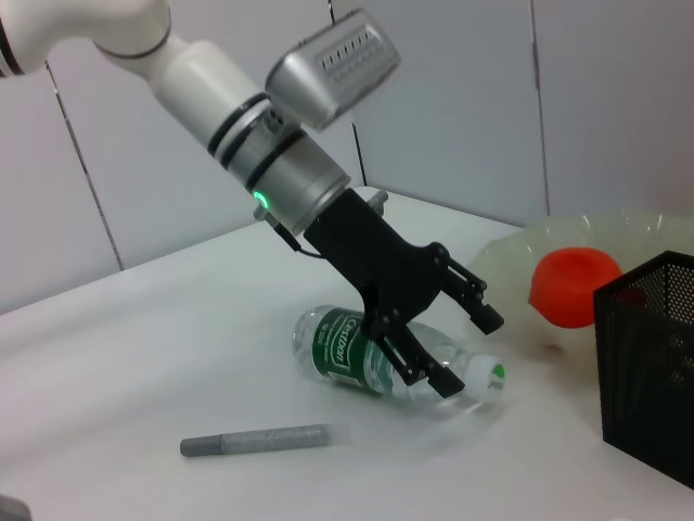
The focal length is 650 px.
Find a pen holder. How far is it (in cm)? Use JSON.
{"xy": [648, 326], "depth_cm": 36.3}
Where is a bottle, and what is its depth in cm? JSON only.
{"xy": [333, 352], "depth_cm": 52.0}
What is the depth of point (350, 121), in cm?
105.0
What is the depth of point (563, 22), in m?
0.636
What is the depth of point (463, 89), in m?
0.796
